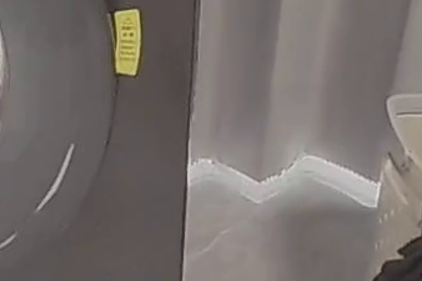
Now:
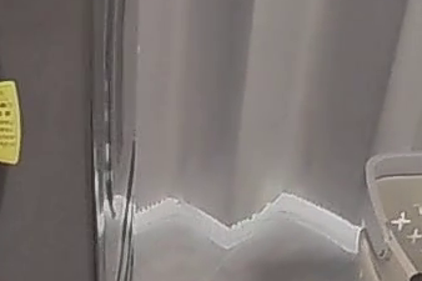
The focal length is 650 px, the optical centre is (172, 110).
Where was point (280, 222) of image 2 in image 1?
[303, 180]
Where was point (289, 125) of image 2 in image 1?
[311, 93]
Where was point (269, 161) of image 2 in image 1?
[294, 124]
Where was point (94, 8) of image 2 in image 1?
out of view
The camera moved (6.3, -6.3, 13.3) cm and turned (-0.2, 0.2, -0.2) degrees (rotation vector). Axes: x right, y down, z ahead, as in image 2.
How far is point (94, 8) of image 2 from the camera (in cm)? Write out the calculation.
In image 1: out of view, so can't triangulate
Estimated depth ≈ 35.6 cm
